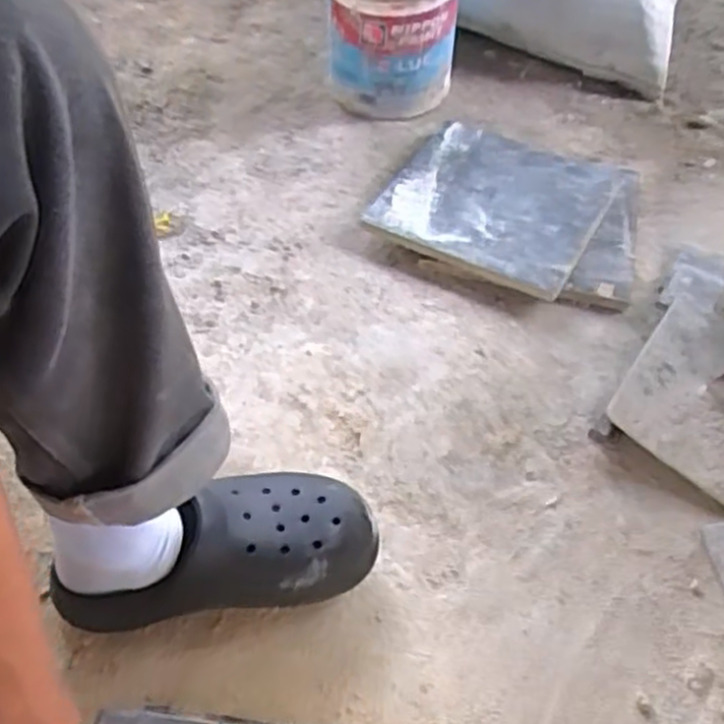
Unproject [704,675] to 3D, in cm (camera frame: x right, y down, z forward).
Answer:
(28.8, 26.4, 65.3)

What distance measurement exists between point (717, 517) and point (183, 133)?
2.718 ft

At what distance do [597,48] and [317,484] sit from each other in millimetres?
830

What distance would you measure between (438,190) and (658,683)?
0.601m

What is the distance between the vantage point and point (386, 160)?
1.037 metres

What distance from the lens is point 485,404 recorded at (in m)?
0.798

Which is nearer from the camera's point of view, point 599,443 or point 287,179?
point 599,443

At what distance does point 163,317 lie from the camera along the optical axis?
16.48 inches

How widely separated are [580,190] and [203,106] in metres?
0.548

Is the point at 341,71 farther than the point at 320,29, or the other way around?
the point at 320,29

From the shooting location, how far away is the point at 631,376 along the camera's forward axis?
0.797 m

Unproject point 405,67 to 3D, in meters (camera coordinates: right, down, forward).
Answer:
(0.057, -0.399, 1.028)

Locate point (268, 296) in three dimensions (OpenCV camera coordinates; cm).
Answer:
(-11.1, -7.7, 88.4)

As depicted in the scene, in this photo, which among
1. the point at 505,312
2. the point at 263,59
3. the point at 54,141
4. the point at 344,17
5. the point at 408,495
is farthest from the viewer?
the point at 263,59

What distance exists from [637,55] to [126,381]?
98.0cm

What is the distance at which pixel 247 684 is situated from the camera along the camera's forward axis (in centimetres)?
62.1

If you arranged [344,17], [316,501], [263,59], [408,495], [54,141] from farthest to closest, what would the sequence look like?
1. [263,59]
2. [344,17]
3. [408,495]
4. [316,501]
5. [54,141]

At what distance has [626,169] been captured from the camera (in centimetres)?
103.9

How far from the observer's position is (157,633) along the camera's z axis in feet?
2.102

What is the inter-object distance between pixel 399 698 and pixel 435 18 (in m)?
0.811

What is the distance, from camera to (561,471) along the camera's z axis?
2.521ft

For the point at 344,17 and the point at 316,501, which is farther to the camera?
the point at 344,17

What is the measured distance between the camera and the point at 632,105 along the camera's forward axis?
113.5 cm
